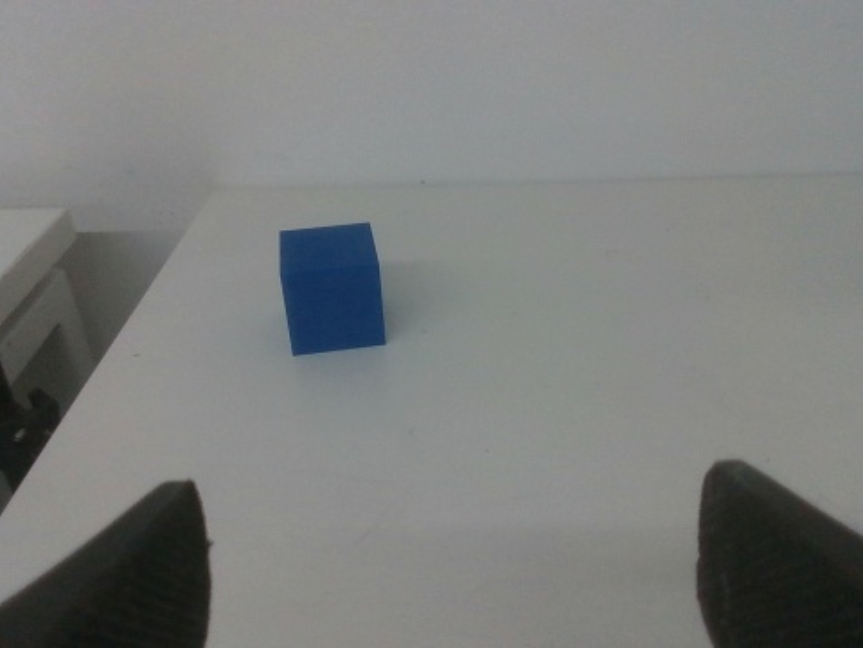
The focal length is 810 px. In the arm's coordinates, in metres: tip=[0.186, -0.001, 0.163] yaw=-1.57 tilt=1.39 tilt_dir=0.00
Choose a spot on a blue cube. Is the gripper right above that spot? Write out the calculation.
Blue cube: at (335, 285)
Spot straight below the gripper: below the picture
Gap right in the picture ≈ -0.057 m
Gap up in the picture ≈ 0.291 m
Picture right, in the arm's axes = (cos(yaw), sin(yaw)) = (cos(-1.57), sin(-1.57)) = (0.001, -1.000)
Picture up, in the arm's axes = (-sin(yaw), cos(yaw)) = (1.000, 0.001)
Move = gap right × picture right + gap up × picture up = -0.057 × (0.001, -1.000) + 0.291 × (1.000, 0.001) = (0.291, 0.057) m
New position = tip + move = (0.186, -0.001) + (0.291, 0.057) = (0.477, 0.056) m
Distance to move = √(0.291² + 0.057²) = 0.297 m
Lined up (within 0.02 m)? 0.297 ≥ 0.02, so no
